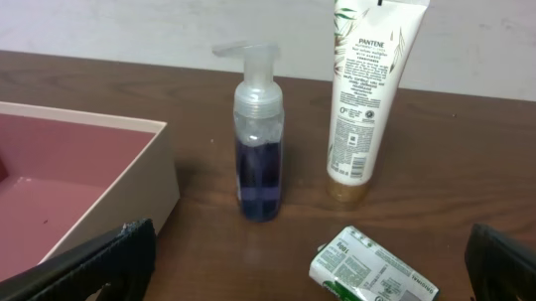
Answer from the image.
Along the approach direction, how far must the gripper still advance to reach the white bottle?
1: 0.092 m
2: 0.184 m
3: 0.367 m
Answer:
2
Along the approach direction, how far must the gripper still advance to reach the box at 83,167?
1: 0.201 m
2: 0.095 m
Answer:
1
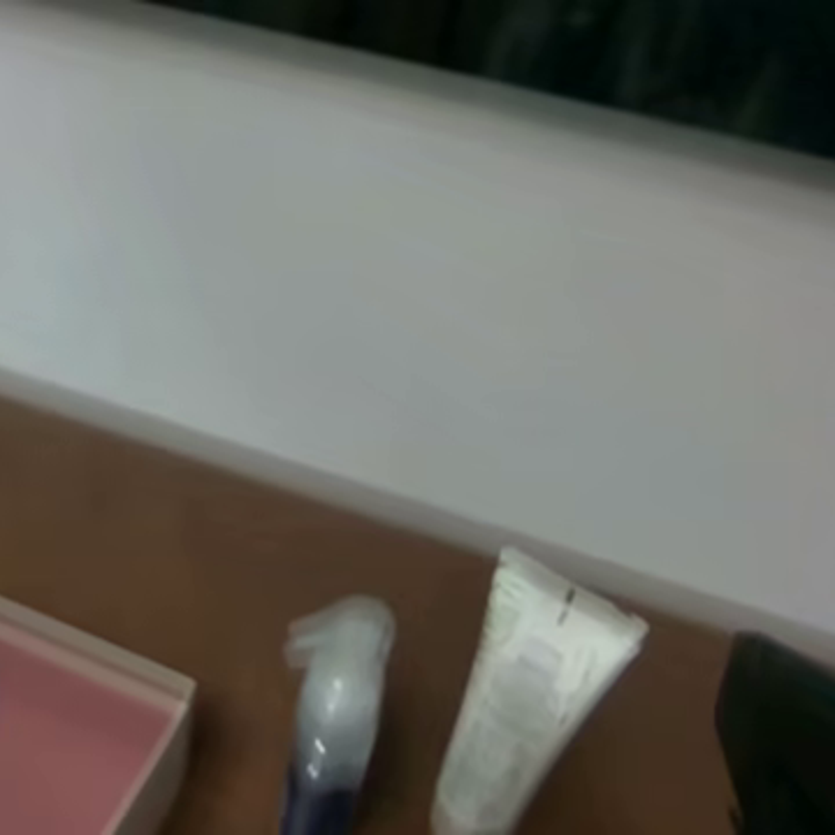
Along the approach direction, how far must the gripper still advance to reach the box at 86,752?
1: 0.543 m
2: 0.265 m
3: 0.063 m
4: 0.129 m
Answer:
2
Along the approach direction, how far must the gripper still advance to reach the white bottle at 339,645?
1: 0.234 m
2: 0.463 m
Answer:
1
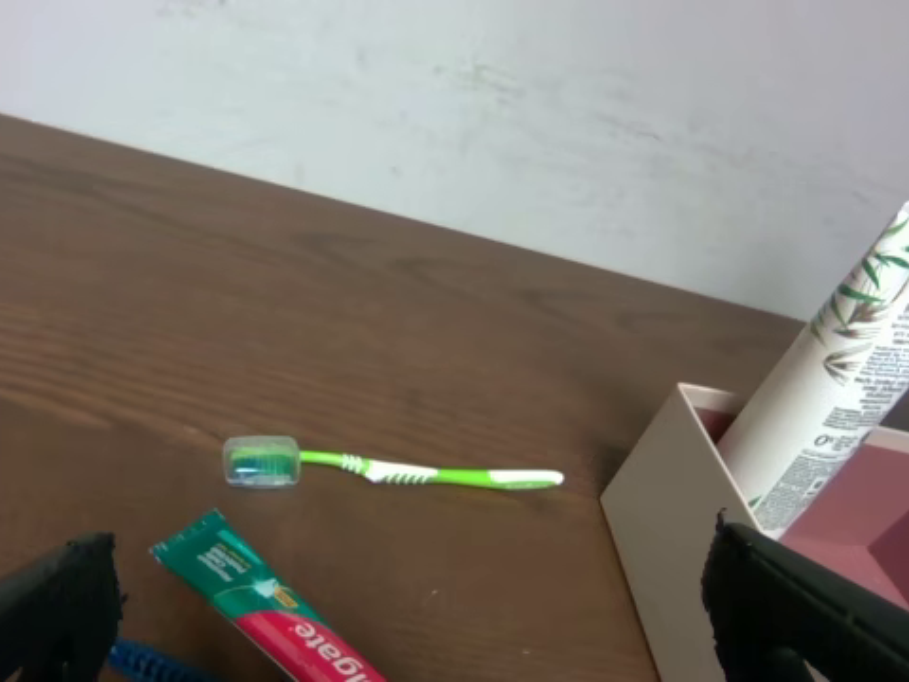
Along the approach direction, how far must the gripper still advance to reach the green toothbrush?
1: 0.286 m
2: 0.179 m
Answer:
2
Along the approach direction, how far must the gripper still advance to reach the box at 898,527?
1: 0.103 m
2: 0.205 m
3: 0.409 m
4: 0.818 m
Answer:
2
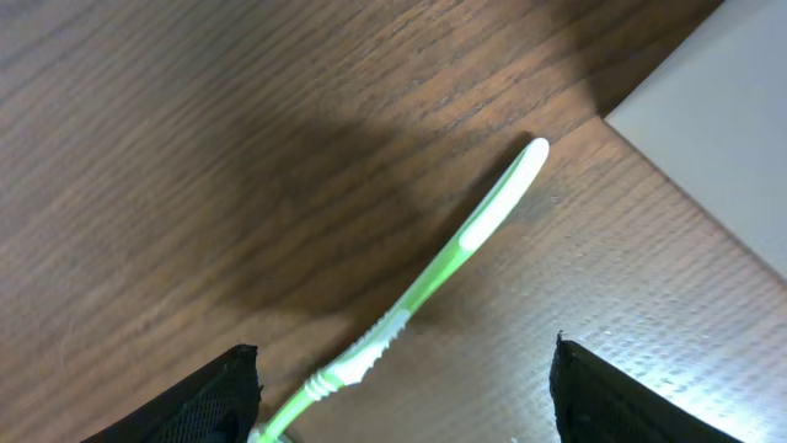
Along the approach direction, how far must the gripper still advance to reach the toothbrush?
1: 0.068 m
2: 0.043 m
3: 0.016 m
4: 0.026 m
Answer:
2
